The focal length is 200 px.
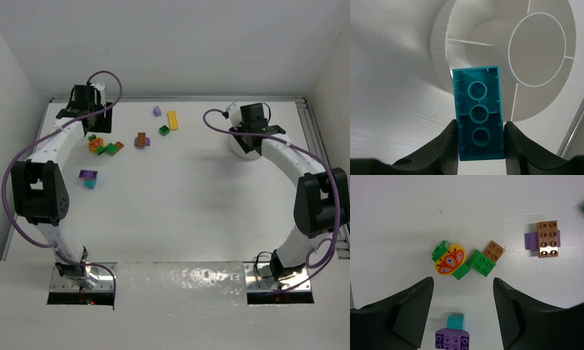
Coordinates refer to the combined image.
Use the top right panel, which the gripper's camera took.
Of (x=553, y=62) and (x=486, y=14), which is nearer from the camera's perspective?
(x=553, y=62)

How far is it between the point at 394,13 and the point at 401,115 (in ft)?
0.387

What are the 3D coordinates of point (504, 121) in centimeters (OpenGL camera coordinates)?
(3.9, -3.5, -19.9)

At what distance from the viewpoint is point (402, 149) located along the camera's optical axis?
25.7 cm

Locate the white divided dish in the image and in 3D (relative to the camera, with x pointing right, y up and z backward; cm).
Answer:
(447, 29), at (-1.5, 4.5, -15.5)

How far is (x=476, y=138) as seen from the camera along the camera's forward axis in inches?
5.09

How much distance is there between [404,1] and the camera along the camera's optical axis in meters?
0.224

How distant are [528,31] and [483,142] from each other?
0.128 metres

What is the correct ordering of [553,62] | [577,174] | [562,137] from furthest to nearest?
[562,137] > [553,62] > [577,174]

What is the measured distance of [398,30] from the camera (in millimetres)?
228

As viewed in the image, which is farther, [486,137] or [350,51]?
[350,51]

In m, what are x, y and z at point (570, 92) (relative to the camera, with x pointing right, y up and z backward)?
(0.194, -0.009, -0.351)

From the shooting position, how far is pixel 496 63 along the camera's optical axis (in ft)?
0.569

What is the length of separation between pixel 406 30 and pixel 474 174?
23.2 cm

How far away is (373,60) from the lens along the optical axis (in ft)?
0.737

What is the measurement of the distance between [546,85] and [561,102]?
148mm

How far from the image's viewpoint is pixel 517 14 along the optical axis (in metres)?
0.194

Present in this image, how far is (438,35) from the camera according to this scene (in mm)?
183

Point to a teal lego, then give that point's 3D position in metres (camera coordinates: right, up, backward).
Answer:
[480,113], at (0.009, -0.017, -0.130)
